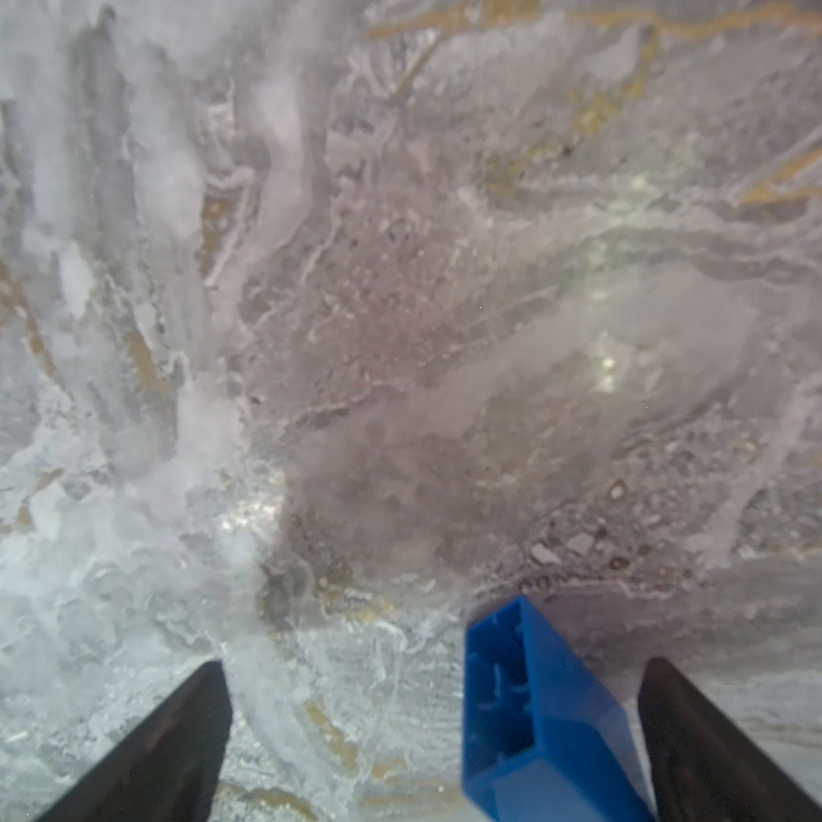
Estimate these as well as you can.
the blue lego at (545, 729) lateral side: right
